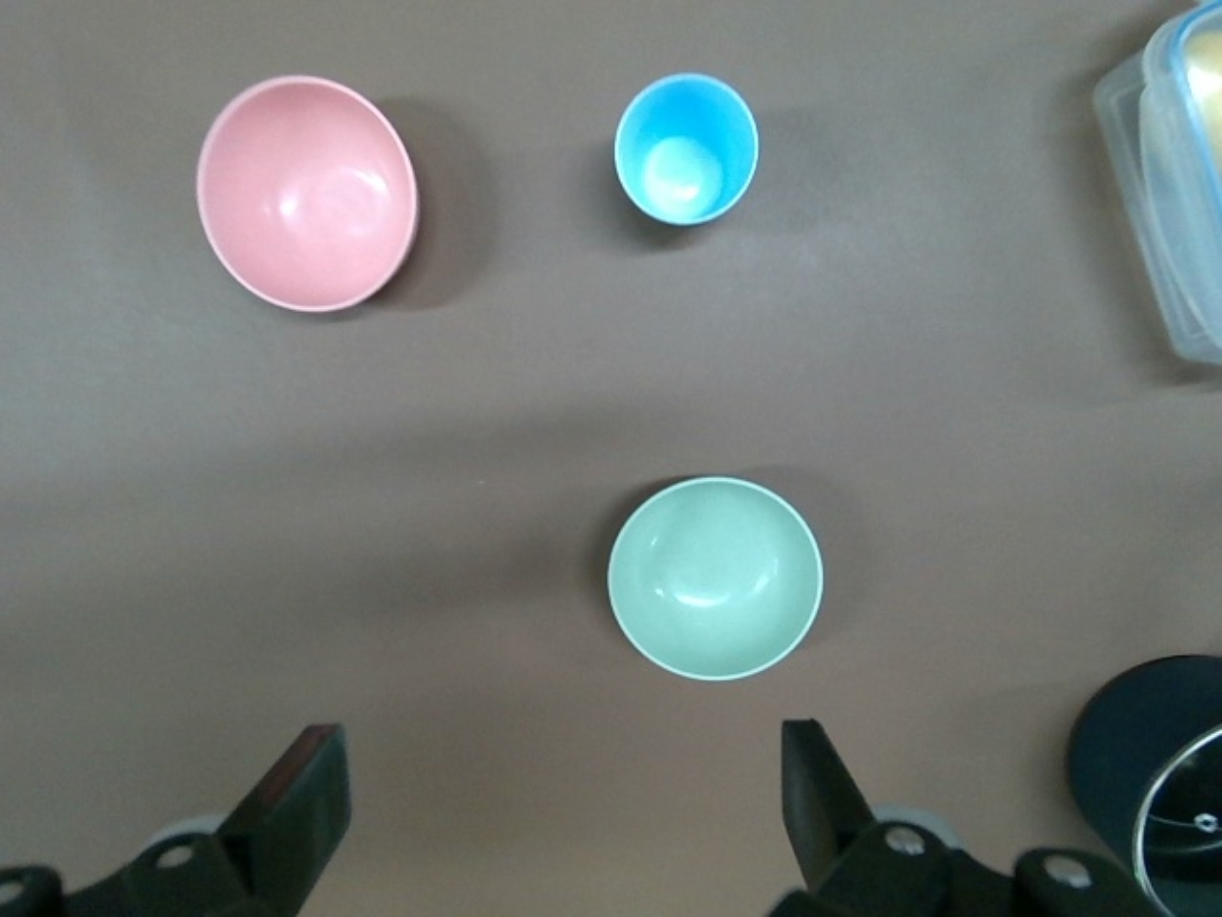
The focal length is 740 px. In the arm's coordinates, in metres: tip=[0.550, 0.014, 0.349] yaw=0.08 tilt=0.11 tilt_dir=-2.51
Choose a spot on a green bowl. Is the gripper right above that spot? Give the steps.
Green bowl: pixel (715, 577)
Spot straight below the gripper: (642, 459)
Offset right in the image: about 0.050 m
Offset up in the image: about -0.083 m
Image right, in the arm's axes = (cos(yaw), sin(yaw)) = (cos(0.08), sin(0.08)) = (0.997, 0.080)
Image up, in the arm's axes = (-sin(yaw), cos(yaw)) = (-0.080, 0.997)
Move = offset right * image right + offset up * image up = 0.050 * (0.997, 0.080) + (-0.083) * (-0.080, 0.997) = (0.056, -0.079) m
Goal = tip + move = (0.550, 0.014) + (0.056, -0.079) = (0.606, -0.065) m
Distance to move = sqrt(0.056^2 + (-0.079)^2) = 0.097 m
Lined up (within 0.02 m)? 0.097 >= 0.02, so no
